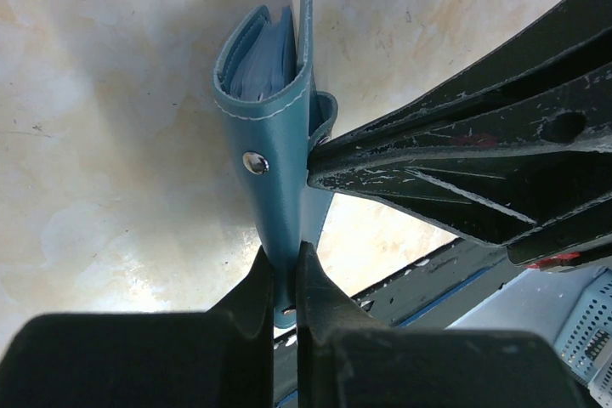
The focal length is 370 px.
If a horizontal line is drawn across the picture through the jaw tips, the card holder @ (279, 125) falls above it.
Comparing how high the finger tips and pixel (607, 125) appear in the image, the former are lower.
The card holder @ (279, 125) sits 79 mm from the gripper's fingertips.
